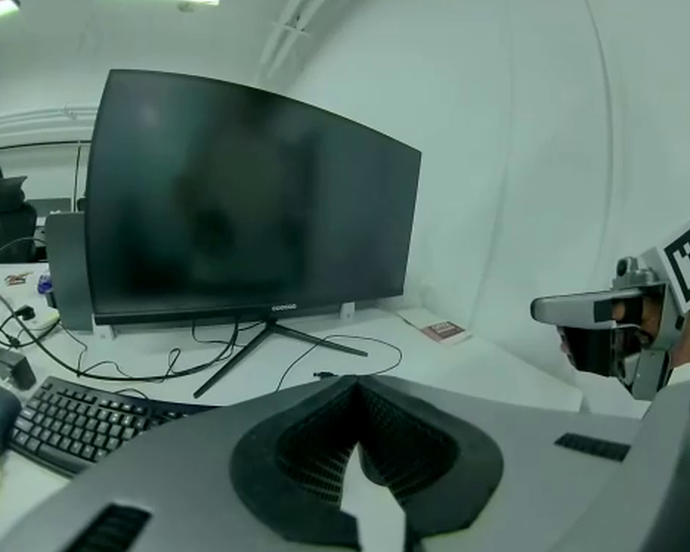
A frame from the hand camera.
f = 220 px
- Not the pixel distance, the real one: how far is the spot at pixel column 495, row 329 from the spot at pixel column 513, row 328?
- Approximately 0.05m.
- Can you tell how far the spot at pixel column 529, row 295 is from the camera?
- Approximately 0.48m.
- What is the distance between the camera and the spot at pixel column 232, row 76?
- Approximately 1.87m.
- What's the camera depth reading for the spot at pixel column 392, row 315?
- Approximately 0.67m.
